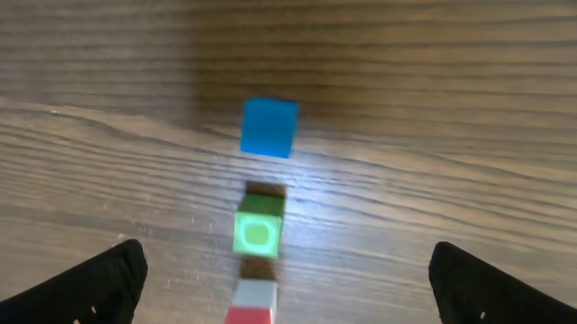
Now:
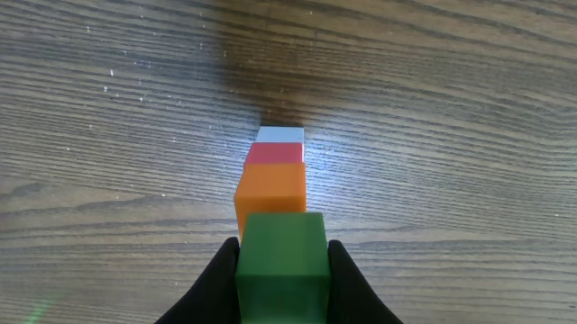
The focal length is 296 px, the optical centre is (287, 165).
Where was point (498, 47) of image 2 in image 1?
[432, 227]
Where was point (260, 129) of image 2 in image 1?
[238, 284]
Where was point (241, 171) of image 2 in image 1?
[223, 312]
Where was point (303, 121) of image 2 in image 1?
[275, 276]
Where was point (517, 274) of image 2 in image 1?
out of view
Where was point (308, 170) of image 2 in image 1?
[282, 313]
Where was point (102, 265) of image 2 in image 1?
out of view
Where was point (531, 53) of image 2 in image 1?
[460, 232]
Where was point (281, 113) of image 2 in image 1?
[257, 270]
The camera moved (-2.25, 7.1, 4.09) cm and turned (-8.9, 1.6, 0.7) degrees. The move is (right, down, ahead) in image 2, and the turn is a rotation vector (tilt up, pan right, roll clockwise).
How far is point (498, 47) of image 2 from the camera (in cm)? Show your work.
In image 1: (432, 227)
Lens distortion: small
With the camera's turn undone = (432, 227) rotated by (8.9, -1.6, -0.7) degrees = (420, 178)
Parallax in y = 178 - 47 = 131 px
Pixels from centre = 178 - 165 = 13 px
Depth = (focal length · move down - pixels from centre · move ahead) / parallax = (296 · 7.1 - 13 · 4.09) / 131 = (2101.6 - 53.17) / 131 = 2048.43 / 131 = 15.6 cm
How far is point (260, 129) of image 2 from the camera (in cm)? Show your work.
In image 1: (238, 284)
Lens distortion: small
With the camera's turn undone = (238, 284) rotated by (8.9, -1.6, -0.7) degrees = (233, 234)
Parallax in y = 234 - 129 = 105 px
Pixels from centre = 234 - 165 = 69 px
Depth = (focal length · move down - pixels from centre · move ahead) / parallax = (296 · 7.1 - 69 · 4.09) / 105 = (2101.6 - 282.21) / 105 = 1819.39 / 105 = 17.3 cm
